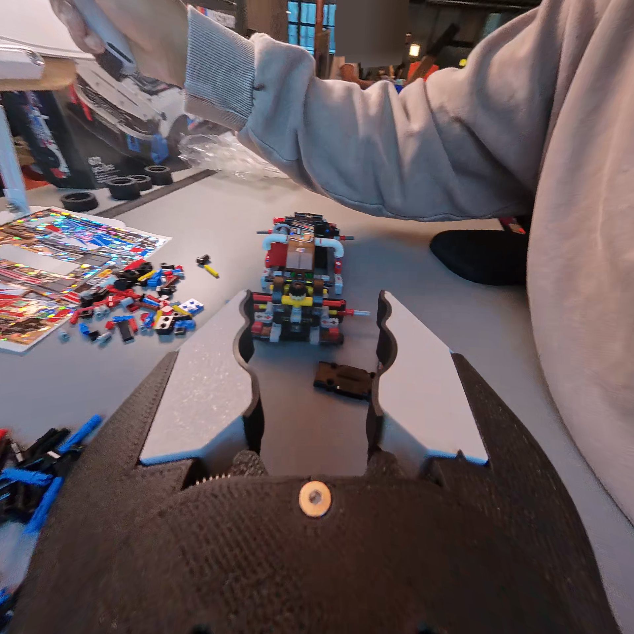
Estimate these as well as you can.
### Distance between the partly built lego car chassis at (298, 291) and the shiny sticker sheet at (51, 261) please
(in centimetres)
28.4cm

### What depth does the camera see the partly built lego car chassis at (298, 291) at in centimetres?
20.2cm

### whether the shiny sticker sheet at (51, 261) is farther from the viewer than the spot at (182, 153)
nope

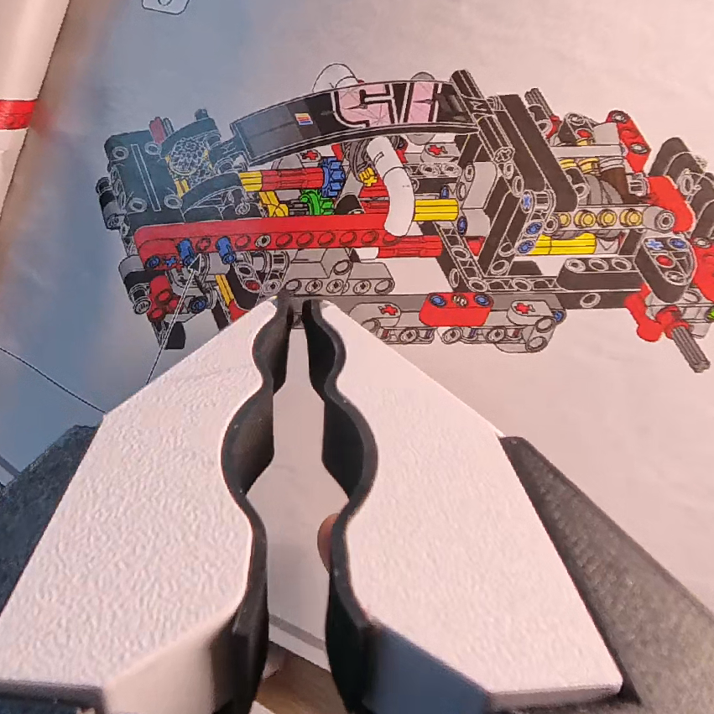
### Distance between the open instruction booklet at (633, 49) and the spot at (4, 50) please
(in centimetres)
16.5cm

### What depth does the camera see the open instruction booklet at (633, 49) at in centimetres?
16.0cm

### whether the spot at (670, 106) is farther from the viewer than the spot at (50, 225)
nope

